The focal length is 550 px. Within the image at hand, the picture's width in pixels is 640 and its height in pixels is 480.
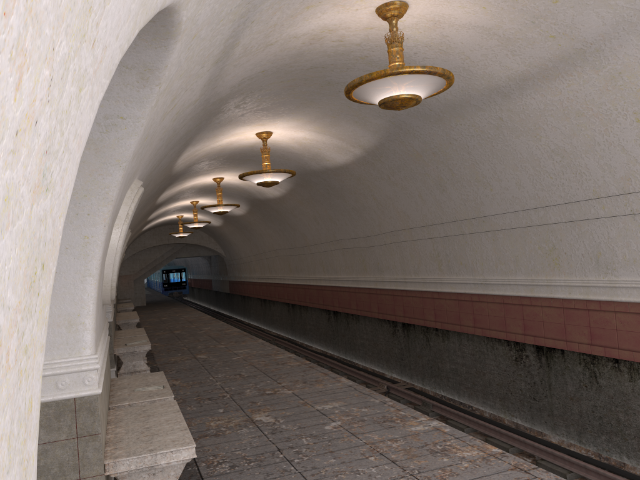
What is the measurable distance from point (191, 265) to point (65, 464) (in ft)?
133

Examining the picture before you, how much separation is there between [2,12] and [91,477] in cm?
380

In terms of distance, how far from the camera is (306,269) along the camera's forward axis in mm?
16988

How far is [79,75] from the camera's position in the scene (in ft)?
3.11

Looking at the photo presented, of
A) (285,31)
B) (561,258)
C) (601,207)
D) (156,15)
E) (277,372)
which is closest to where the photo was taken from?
(156,15)

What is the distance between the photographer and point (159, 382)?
623 cm

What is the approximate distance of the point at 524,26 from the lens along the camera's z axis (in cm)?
523

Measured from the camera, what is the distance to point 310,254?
53.7 ft

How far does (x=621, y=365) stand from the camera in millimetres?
6565

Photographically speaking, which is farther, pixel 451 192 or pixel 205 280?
pixel 205 280

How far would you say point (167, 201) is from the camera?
1613cm

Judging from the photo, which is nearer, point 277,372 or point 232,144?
point 277,372

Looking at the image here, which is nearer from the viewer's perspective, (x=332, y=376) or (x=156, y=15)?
(x=156, y=15)

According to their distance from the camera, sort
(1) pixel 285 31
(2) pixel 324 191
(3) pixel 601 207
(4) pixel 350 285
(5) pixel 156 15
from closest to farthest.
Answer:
(5) pixel 156 15
(1) pixel 285 31
(3) pixel 601 207
(2) pixel 324 191
(4) pixel 350 285

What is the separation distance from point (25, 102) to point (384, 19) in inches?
197

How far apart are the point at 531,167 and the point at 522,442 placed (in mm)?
3558

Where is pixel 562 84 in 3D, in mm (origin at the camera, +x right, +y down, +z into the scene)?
(2510, -1605, 5729)

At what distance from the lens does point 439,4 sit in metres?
5.11

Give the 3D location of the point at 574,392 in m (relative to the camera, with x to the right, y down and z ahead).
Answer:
(3.34, 2.01, 7.29)

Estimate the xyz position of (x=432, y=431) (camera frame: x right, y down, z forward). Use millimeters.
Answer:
(1084, 1841, 5326)

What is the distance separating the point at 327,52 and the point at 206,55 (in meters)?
2.47

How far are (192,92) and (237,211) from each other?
584 inches

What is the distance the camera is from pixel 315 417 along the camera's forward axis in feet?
20.0
